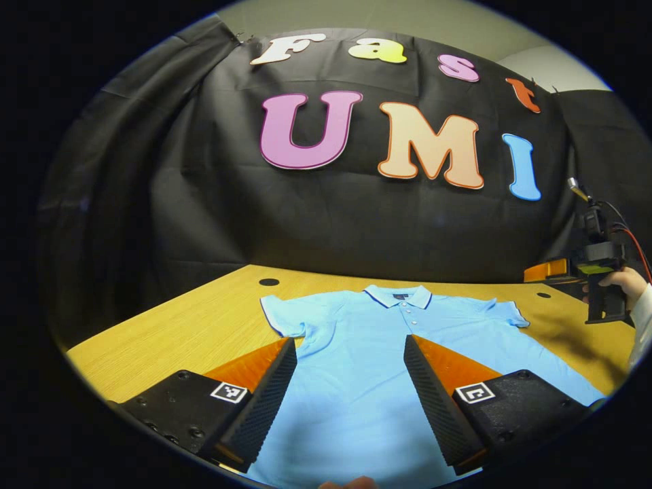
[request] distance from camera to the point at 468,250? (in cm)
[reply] About 55.5 cm
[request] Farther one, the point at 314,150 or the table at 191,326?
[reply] The point at 314,150
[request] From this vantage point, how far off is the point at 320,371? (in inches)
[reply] About 8.7 in
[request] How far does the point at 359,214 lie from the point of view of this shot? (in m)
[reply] About 0.593 m
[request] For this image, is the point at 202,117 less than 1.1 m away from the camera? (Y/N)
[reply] Y
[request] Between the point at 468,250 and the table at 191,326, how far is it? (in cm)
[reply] About 72.5 cm
